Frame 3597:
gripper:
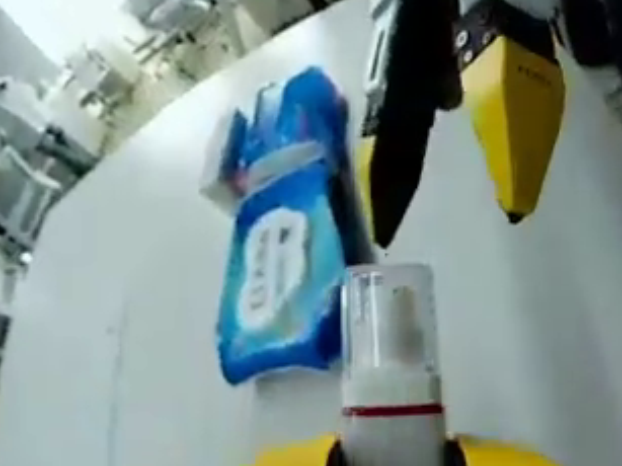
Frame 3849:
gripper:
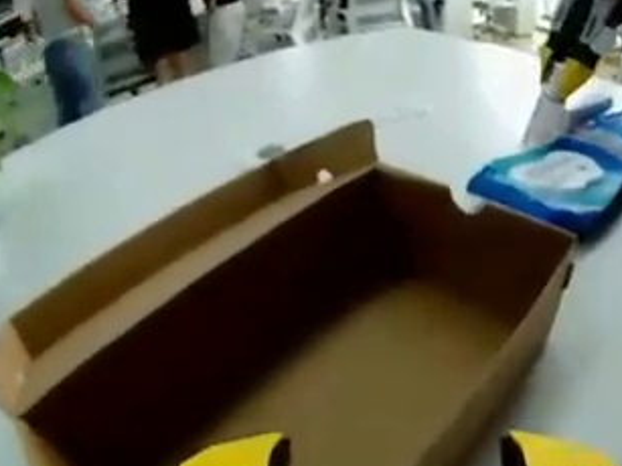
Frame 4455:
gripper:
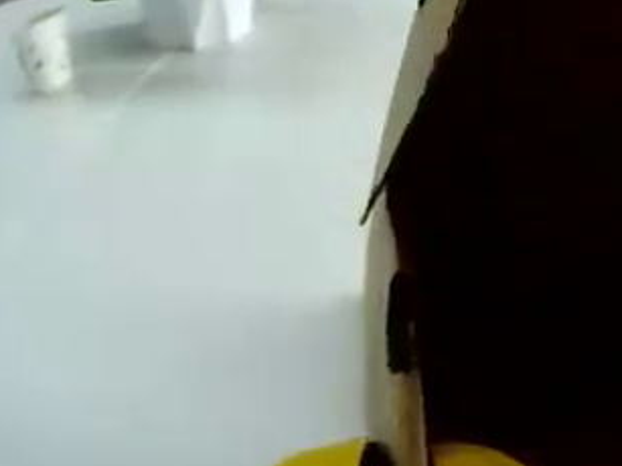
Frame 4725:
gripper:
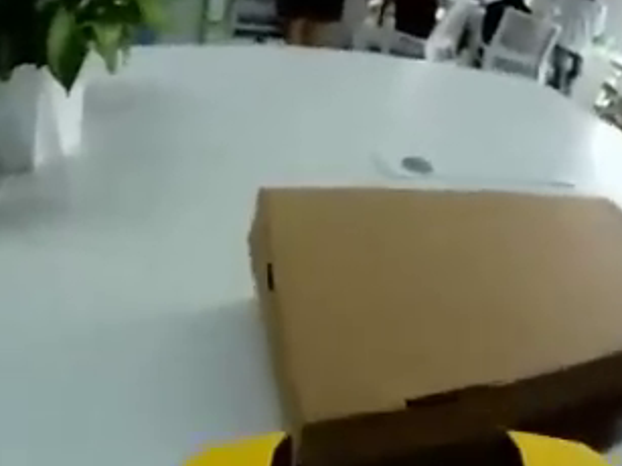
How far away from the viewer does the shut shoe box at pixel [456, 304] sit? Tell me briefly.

Roughly 19.5 cm.

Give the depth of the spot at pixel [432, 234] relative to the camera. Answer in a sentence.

It's roughly 23.7 cm from the lens.

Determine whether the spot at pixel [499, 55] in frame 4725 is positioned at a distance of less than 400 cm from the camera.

Yes

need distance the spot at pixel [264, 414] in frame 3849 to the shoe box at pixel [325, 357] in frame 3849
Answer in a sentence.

The distance is about 5.8 cm.

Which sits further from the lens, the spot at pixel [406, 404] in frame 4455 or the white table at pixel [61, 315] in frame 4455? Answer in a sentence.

It would be the white table at pixel [61, 315] in frame 4455.

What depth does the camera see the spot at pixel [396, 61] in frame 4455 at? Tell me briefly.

Looks like 42.2 cm.

